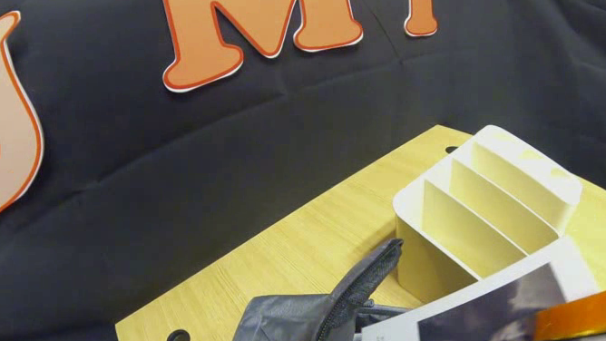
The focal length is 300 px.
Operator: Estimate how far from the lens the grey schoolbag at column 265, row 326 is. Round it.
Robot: Depth: 40 centimeters.
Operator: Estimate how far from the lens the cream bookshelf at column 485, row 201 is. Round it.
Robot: Depth: 40 centimeters.
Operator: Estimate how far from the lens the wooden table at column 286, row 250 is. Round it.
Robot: Depth: 59 centimeters.
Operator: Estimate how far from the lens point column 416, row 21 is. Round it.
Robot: Depth: 59 centimeters.
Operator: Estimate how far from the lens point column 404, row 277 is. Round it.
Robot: Depth: 43 centimeters.
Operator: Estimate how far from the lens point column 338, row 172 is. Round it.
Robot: Depth: 71 centimeters.
